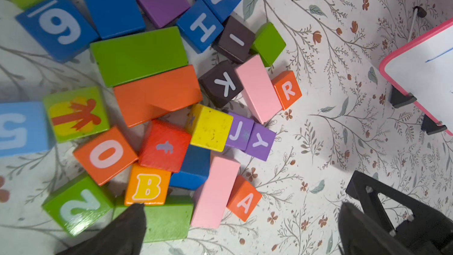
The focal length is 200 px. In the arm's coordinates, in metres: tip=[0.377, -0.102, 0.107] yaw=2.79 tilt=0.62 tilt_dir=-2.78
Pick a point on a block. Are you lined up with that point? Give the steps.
Block: pixel (244, 198)
Going straight down, the gripper lands at: (197, 153)
Offset right in the picture: about 0.047 m
Offset up in the picture: about -0.050 m
Picture right, in the arm's axes = (cos(yaw), sin(yaw)) = (cos(2.79), sin(2.79)) = (-0.939, 0.344)
Picture up, in the arm's axes = (-sin(yaw), cos(yaw)) = (-0.344, -0.939)
Move = offset right * picture right + offset up * picture up = 0.047 * (-0.939, 0.344) + (-0.050) * (-0.344, -0.939) = (-0.027, 0.063) m
New position = tip + move = (0.377, -0.102) + (-0.027, 0.063) = (0.350, -0.039) m
Length of the move = sqrt((-0.027)^2 + 0.063^2) = 0.069 m
Lined up (within 0.02 m)? 0.069 >= 0.02, so no
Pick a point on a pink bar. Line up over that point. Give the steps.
Pink bar: pixel (214, 192)
Going straight down, the gripper lands at: (197, 153)
Offset right in the picture: about 0.015 m
Offset up in the picture: about -0.036 m
Picture right, in the arm's axes = (cos(yaw), sin(yaw)) = (cos(2.79), sin(2.79)) = (-0.939, 0.344)
Picture up, in the arm's axes = (-sin(yaw), cos(yaw)) = (-0.344, -0.939)
Move = offset right * picture right + offset up * picture up = 0.015 * (-0.939, 0.344) + (-0.036) * (-0.344, -0.939) = (-0.002, 0.039) m
New position = tip + move = (0.377, -0.102) + (-0.002, 0.039) = (0.375, -0.063) m
Length of the move = sqrt((-0.002)^2 + 0.039^2) = 0.039 m
Lined up before the move (within 0.02 m)? 0.039 >= 0.02, so no
